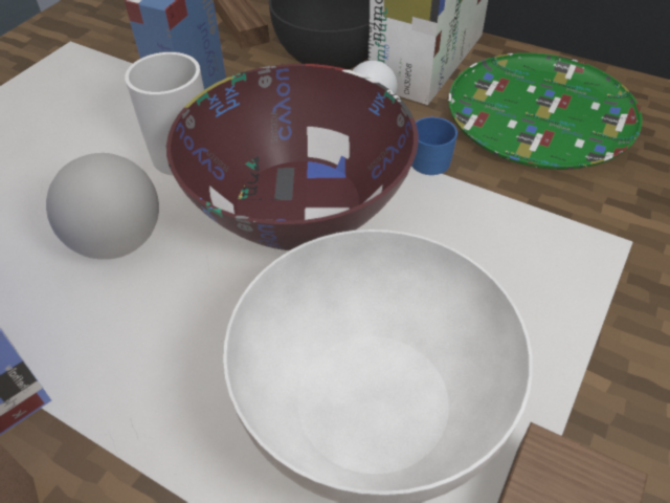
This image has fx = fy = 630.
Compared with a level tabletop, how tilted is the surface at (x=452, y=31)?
Approximately 90°
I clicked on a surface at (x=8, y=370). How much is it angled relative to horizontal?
Approximately 90°
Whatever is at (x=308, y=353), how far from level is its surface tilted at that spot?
Approximately 39°
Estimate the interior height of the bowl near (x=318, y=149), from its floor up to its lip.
Approximately 6.0 cm
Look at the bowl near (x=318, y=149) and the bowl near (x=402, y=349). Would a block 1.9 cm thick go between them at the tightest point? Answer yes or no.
No
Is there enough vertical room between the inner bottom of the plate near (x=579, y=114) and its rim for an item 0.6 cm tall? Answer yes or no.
Yes
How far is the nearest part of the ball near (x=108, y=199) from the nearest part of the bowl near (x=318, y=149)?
Approximately 1.8 cm
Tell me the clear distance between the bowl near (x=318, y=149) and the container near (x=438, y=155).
Approximately 2.2 cm
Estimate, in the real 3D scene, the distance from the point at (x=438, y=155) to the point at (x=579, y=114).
Approximately 14.0 cm
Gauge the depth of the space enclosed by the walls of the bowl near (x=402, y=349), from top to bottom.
Approximately 5.7 cm
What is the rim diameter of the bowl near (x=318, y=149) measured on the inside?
Approximately 15.1 cm
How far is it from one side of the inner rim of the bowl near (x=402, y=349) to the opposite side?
Approximately 13.9 cm
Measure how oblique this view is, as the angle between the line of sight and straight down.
Approximately 41°
